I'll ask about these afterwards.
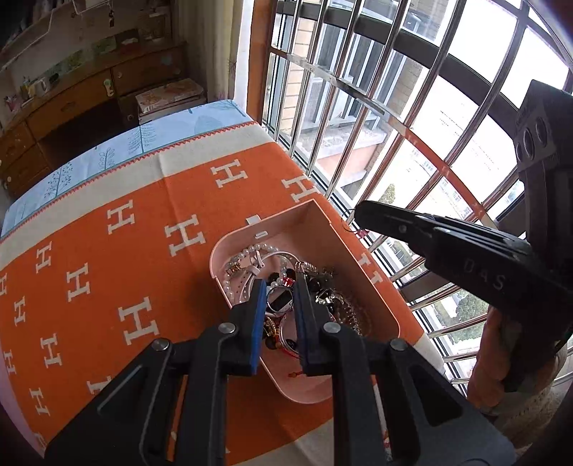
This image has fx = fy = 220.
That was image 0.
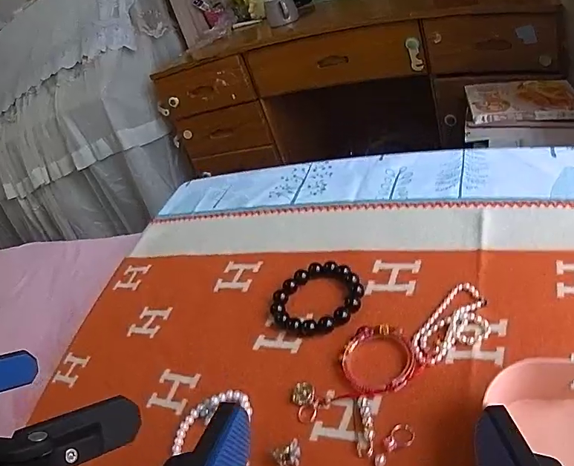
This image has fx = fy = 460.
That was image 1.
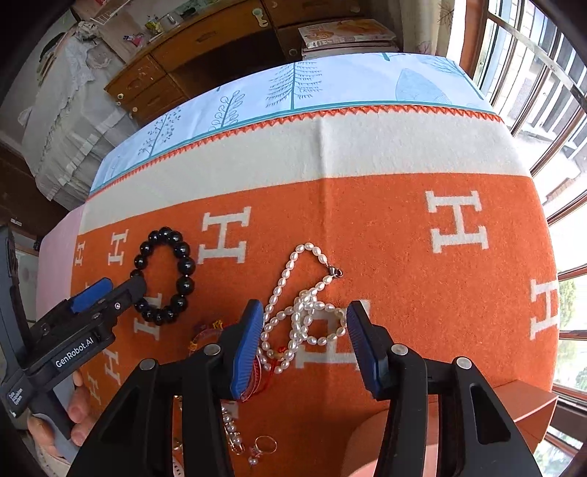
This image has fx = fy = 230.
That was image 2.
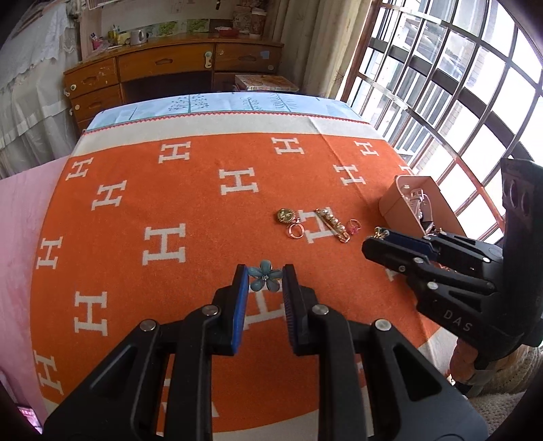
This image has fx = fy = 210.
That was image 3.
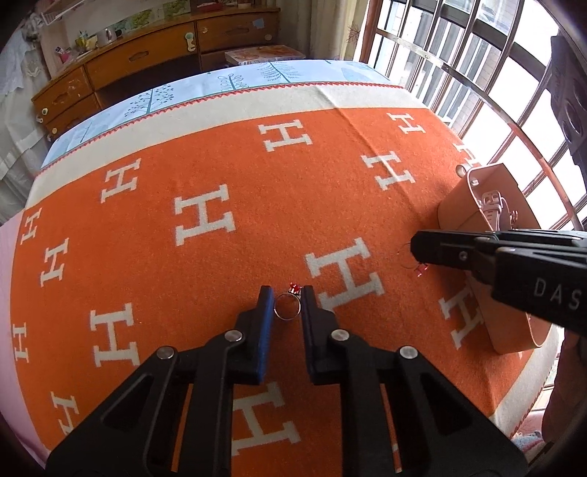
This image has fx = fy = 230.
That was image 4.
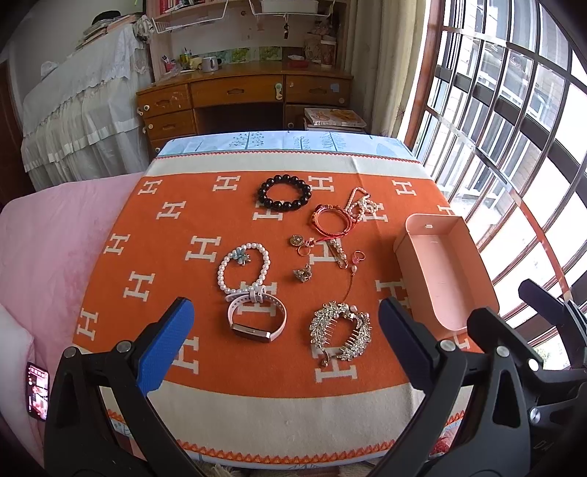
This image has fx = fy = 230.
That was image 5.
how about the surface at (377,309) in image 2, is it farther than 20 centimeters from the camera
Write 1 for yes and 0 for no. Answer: 0
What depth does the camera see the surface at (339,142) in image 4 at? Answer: 21.2 centimeters.
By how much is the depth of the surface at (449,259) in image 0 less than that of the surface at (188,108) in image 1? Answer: 135.2 centimeters.
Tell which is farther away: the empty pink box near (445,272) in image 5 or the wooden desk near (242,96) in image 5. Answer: The wooden desk.
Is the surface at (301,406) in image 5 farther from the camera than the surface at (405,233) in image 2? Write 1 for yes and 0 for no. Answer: 1
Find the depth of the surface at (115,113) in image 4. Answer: 24.8 centimeters.
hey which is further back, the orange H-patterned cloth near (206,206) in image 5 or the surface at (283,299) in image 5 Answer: The orange H-patterned cloth near (206,206) in image 5.
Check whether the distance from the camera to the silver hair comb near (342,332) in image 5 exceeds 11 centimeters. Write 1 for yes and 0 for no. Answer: 1
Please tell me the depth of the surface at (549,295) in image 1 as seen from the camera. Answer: 33.4 centimeters.
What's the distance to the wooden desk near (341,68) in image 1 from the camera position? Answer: 117.0 centimeters.
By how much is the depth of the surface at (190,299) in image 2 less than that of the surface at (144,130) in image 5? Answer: 90.2 centimeters.
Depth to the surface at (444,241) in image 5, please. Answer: 31.7 centimeters.
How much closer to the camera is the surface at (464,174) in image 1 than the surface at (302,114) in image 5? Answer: 57.1 centimeters.
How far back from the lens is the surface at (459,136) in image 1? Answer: 116.0 centimeters.
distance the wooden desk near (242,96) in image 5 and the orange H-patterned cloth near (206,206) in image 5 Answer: 91.3 centimeters.
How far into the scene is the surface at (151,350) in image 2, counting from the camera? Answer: 16.3 centimeters.
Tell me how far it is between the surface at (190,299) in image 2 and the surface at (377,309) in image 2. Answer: 14.0 centimeters.
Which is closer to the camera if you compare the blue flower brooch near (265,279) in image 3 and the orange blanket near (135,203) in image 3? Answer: The blue flower brooch.
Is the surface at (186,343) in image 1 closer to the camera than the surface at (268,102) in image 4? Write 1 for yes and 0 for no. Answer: 0
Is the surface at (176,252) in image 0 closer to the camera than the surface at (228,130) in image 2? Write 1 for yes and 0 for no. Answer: 0
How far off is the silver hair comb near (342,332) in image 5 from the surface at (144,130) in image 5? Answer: 144.1 centimeters.
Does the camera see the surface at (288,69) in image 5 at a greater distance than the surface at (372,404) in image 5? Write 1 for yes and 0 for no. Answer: 1
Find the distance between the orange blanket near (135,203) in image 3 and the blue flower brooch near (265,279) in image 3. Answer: 18.7 centimeters.
